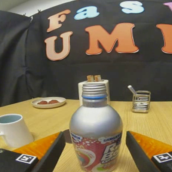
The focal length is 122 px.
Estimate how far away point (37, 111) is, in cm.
59.9
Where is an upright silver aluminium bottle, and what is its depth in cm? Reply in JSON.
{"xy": [96, 132], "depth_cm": 13.4}
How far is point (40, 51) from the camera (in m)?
0.98
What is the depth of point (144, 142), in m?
0.12
